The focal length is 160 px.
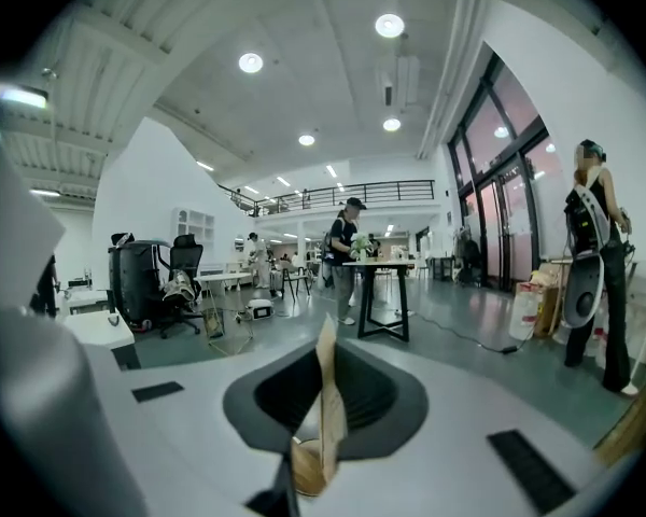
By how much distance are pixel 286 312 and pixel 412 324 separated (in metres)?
1.730

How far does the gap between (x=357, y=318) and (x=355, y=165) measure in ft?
20.009

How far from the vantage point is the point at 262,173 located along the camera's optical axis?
7092 millimetres

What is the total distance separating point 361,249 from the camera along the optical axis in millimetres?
1461

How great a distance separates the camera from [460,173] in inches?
139.95

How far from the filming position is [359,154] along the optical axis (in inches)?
222.35

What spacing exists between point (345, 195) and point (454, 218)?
12.844ft

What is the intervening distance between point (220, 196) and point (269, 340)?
4077 mm

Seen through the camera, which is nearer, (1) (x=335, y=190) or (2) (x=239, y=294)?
(2) (x=239, y=294)

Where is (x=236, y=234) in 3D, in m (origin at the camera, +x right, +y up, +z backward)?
(-2.559, 0.712, -4.504)

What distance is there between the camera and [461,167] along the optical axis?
135.04 inches

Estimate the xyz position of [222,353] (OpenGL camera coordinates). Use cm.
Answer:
(-88.7, -82.2, -118.4)

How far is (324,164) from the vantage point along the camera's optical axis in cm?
630.6

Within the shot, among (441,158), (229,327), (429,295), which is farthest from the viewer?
(441,158)

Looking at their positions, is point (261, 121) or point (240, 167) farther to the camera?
point (240, 167)

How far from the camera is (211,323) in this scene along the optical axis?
147.4 centimetres

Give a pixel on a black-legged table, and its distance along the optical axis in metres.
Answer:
(381, 295), 3.098 metres

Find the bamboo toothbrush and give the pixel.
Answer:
[328, 414]

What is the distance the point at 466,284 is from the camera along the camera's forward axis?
326.3 cm
